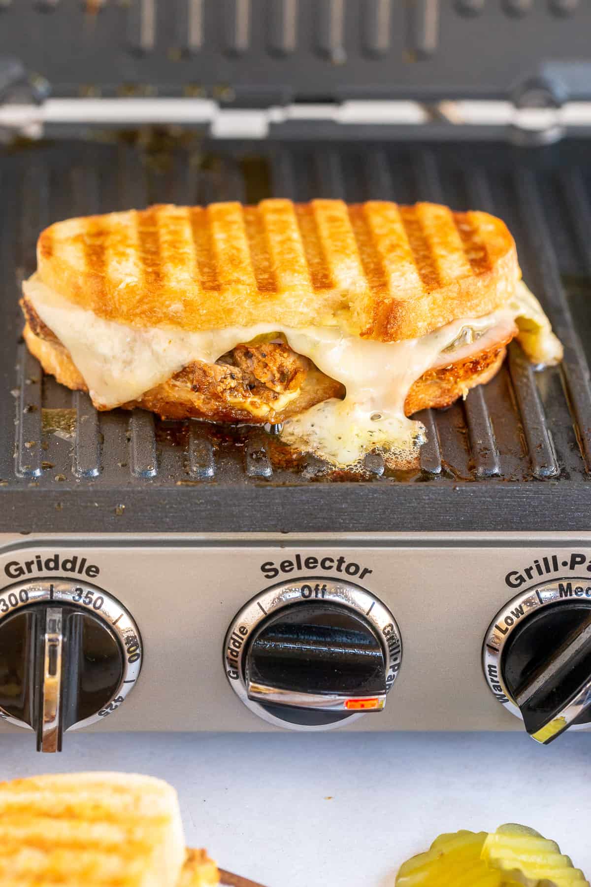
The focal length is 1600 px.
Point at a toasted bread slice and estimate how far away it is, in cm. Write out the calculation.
Pixel: (310, 391)
Opposite edges: (44, 370), (487, 381)
Apparent size = sqrt((487 - 44)^2 + (381 - 370)^2) = 443 px
Actual size: about 12.7 cm
Distance = focal length * actual size / apparent size = 1600 * 12.7 / 443 = 45.9 cm
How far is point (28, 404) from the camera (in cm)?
45.4
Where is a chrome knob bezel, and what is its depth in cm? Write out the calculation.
Pixel: (297, 597)
Opposite edges: (222, 654), (392, 615)
Apparent size = sqrt((392 - 222)^2 + (654 - 615)^2) = 174 px
Actual size: about 4.8 cm
Distance = focal length * actual size / apparent size = 1600 * 4.8 / 174 = 44.1 cm
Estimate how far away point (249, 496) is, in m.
0.423
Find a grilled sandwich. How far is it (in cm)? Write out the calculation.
Pixel: (282, 315)
Opposite edges: (26, 310), (548, 324)
Apparent size = sqrt((548 - 26)^2 + (324 - 310)^2) = 522 px
Actual size: about 14.9 cm
Distance = focal length * actual size / apparent size = 1600 * 14.9 / 522 = 45.7 cm
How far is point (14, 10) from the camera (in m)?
0.546
